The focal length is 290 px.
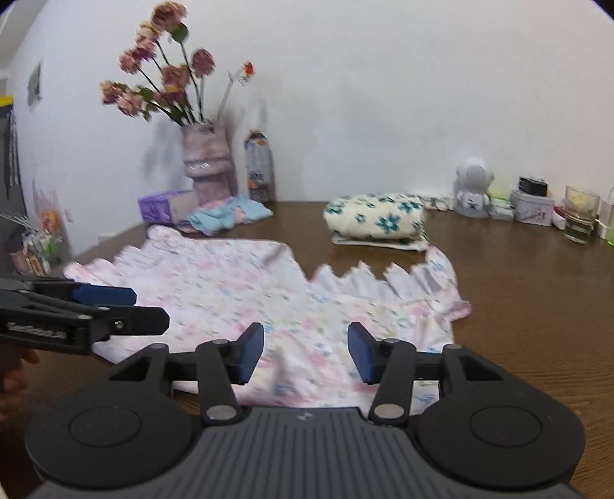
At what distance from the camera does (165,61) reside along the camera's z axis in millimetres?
650

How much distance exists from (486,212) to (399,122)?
0.289m

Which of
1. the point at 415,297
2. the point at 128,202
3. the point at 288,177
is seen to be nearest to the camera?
the point at 415,297

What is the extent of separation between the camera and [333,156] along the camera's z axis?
69.0 cm

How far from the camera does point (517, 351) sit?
19.4cm

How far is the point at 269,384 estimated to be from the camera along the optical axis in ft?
0.630

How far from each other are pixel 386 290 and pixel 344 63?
0.584 meters

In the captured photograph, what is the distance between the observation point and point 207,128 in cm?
65.3

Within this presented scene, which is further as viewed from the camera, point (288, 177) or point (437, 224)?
point (288, 177)

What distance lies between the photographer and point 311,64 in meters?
0.603

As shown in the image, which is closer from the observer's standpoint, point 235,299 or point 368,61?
point 235,299

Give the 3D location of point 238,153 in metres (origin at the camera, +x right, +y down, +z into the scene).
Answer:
(-0.196, -0.305, 0.772)

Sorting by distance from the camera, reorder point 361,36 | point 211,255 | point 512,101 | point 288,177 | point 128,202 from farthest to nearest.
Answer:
point 128,202 > point 288,177 > point 361,36 > point 512,101 > point 211,255

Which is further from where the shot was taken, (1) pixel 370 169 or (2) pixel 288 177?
(2) pixel 288 177

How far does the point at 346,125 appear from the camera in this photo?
645 millimetres

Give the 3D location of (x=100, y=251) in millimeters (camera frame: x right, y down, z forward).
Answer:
(-459, -19, 518)

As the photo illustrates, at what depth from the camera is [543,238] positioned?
16.43 inches

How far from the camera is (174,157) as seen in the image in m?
0.856

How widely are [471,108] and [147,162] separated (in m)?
1.050

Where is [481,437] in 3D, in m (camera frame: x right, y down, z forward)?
(0.036, 0.037, 0.043)

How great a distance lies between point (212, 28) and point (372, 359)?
0.950 metres

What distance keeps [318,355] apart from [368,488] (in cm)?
19.0

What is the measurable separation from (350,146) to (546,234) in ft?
1.641
